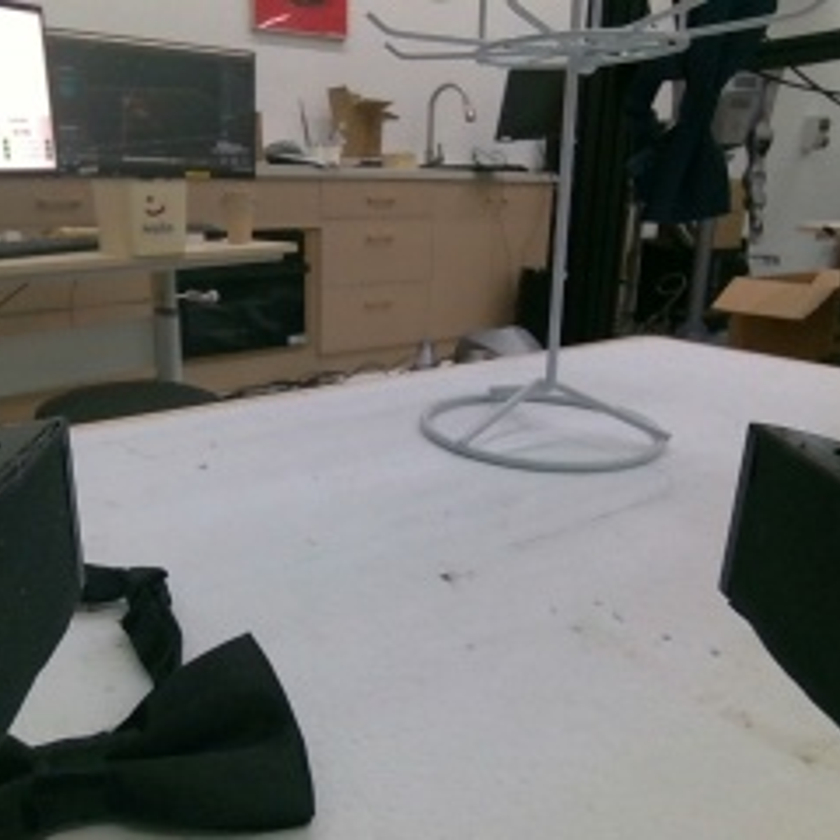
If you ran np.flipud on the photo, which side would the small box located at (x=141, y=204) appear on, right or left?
left

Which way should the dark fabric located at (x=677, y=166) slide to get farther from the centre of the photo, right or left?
right

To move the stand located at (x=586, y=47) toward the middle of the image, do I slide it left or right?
left

